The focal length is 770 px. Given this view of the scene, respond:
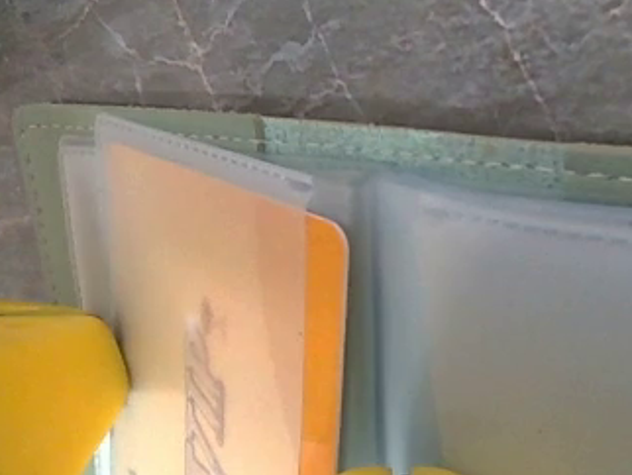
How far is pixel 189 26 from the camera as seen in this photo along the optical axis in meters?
0.111

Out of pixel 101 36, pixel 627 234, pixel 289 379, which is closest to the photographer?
pixel 627 234

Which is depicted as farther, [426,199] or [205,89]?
[205,89]

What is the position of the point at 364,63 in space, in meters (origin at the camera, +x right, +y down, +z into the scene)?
(0.006, -0.021, 0.093)

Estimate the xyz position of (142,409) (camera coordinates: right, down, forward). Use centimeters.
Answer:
(-2.9, 2.9, 13.5)

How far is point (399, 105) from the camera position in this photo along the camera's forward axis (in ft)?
0.301

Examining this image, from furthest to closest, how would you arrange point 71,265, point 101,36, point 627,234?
point 71,265
point 101,36
point 627,234

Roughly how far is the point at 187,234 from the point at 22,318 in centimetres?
3.0

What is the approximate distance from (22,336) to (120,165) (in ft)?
0.097

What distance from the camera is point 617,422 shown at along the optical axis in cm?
7.9

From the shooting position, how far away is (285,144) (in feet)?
0.343

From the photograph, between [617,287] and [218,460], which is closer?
[617,287]

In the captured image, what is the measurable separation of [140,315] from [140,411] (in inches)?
0.71

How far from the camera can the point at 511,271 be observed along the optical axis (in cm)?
8.3

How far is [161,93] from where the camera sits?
0.118 meters

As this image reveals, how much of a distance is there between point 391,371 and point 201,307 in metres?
0.032

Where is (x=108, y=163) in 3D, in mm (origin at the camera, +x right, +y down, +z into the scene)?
(-33, -12, 128)

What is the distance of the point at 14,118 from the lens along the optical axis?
146mm

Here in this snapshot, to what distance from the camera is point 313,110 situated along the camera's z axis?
0.100m

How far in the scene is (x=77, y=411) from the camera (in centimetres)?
12.1

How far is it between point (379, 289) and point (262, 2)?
0.040 metres

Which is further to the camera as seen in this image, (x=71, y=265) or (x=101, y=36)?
(x=71, y=265)
